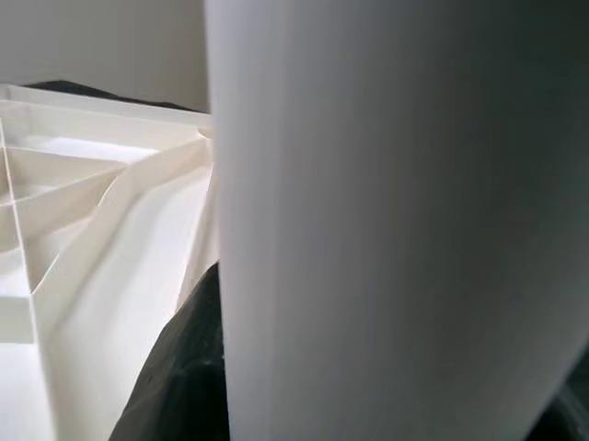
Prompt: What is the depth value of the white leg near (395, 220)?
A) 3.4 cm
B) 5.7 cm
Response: B

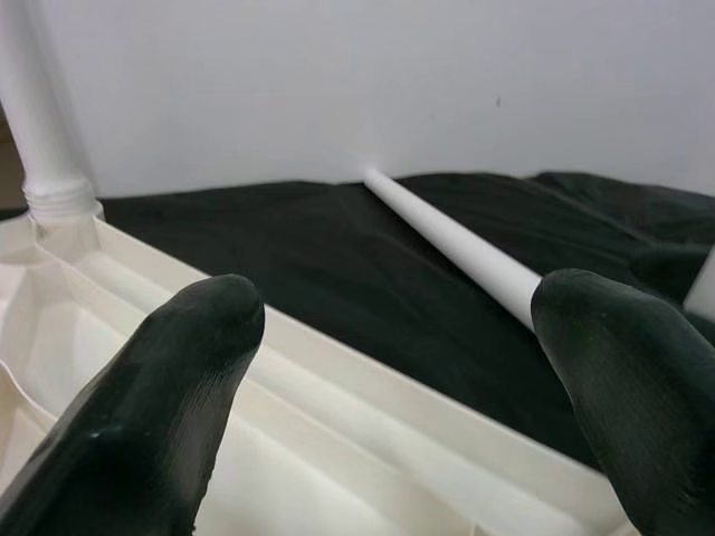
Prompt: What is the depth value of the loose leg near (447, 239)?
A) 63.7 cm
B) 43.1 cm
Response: B

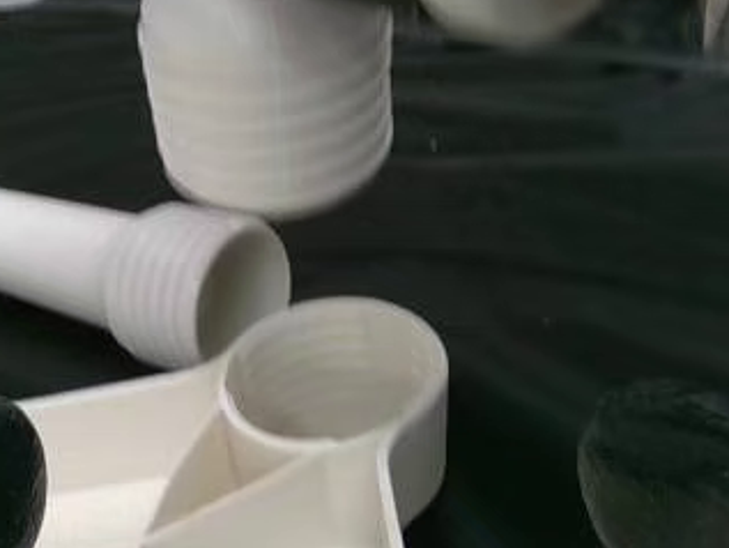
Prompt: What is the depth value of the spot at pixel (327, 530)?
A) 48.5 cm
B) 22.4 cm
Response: B

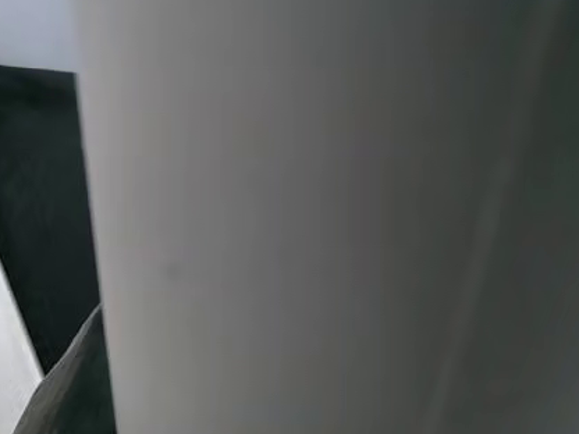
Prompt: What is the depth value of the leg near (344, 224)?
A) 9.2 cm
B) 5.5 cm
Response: B

